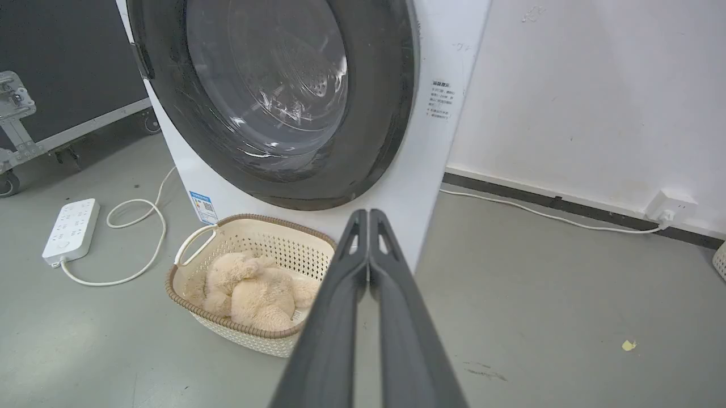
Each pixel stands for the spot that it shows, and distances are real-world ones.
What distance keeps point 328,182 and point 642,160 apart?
3.022 feet

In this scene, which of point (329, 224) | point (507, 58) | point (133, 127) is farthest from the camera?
point (133, 127)

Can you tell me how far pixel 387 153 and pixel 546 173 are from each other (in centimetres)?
75.8

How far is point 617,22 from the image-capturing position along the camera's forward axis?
63.0 centimetres

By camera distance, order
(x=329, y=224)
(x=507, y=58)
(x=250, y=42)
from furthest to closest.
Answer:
(x=507, y=58) → (x=329, y=224) → (x=250, y=42)

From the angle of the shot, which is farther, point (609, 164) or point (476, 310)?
point (609, 164)

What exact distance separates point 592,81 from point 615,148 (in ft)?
0.710

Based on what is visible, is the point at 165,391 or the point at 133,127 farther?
the point at 133,127

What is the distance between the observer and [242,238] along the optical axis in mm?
659

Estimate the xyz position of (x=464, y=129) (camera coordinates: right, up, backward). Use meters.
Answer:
(0.333, 0.235, -0.913)

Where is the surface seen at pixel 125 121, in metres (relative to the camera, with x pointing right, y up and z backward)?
(-1.148, 0.385, -1.316)

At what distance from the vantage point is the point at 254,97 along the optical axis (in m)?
0.536

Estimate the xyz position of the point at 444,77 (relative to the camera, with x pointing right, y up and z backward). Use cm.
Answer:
(10.2, 15.4, -34.7)

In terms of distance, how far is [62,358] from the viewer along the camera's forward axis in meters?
0.519

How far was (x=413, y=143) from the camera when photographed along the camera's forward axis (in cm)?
41.3

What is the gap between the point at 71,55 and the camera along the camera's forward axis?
0.866 metres

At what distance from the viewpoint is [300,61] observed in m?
0.452

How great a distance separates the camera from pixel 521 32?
2.335 feet

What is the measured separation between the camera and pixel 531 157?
88.3 cm

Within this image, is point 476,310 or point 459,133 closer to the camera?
point 476,310

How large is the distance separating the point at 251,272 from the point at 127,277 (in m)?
0.393

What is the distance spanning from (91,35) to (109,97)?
212 millimetres

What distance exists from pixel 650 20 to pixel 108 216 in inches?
60.15
